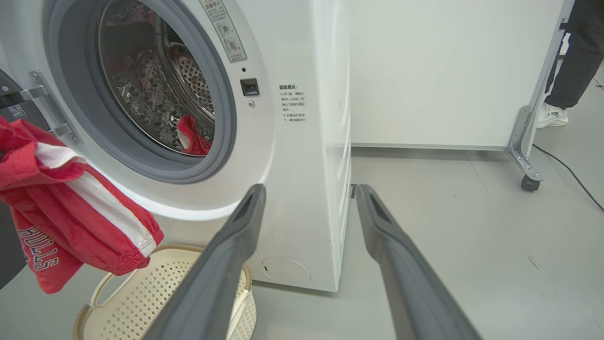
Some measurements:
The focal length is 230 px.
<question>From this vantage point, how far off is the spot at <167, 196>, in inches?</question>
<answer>About 17 in.</answer>
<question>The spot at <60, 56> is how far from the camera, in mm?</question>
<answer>About 332 mm.</answer>
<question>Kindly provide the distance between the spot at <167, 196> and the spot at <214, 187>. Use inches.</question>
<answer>About 4 in.</answer>
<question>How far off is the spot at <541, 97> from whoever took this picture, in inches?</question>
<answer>About 26 in.</answer>
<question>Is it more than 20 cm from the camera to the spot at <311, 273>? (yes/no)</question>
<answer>Yes.</answer>
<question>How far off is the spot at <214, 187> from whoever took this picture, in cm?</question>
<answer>About 40 cm.</answer>
